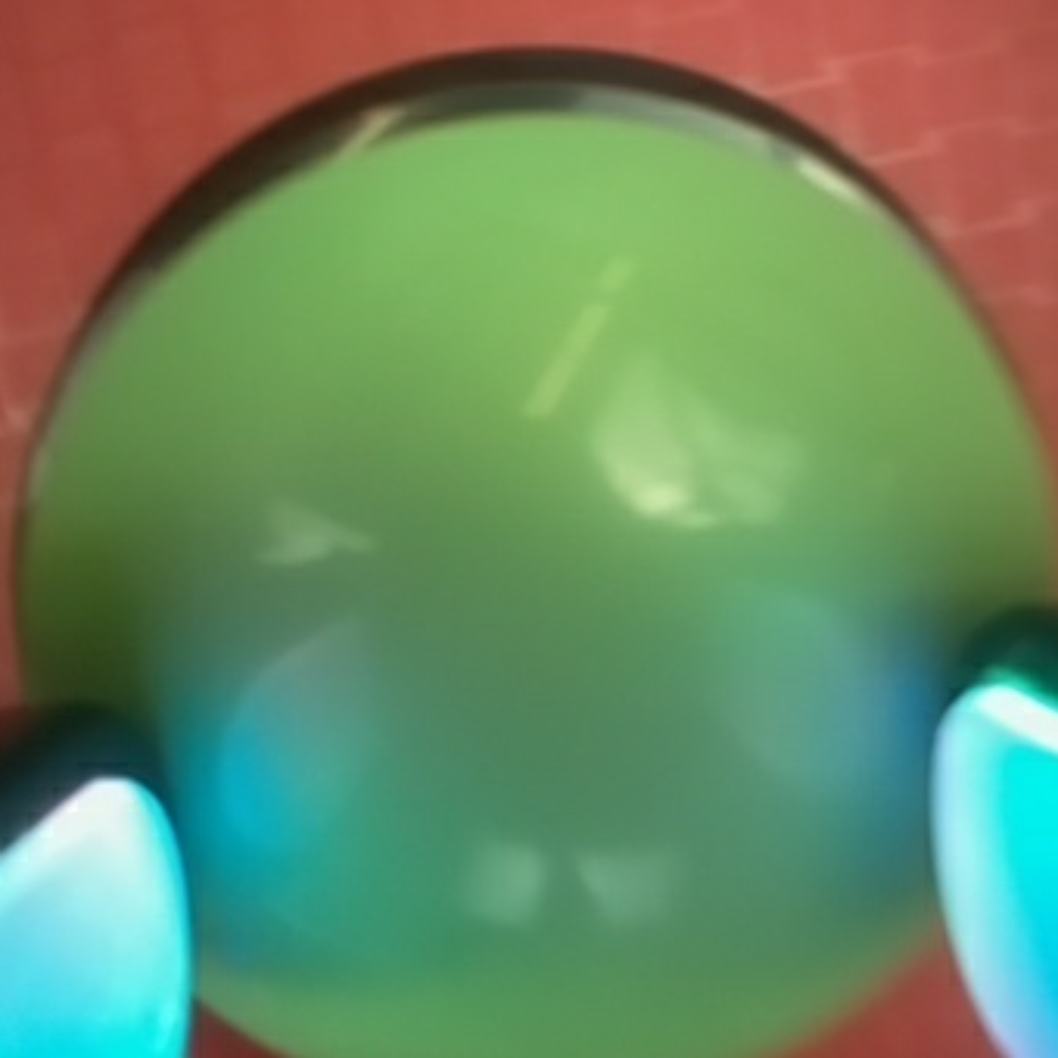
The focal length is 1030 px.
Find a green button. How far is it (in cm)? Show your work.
Pixel: (533, 546)
Edge pixels: (179, 786), (986, 334)
Span in the image = √((986 − 179)² + (786 − 334)²) = 925 px
Real span ≈ 5.9 cm
Distance from the camera = focal length × real span ÷ span in the image = 1030 × 5.9 ÷ 925 = 6.6 cm
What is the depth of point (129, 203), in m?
0.092
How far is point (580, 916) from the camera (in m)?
0.067
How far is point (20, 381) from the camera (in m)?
0.093
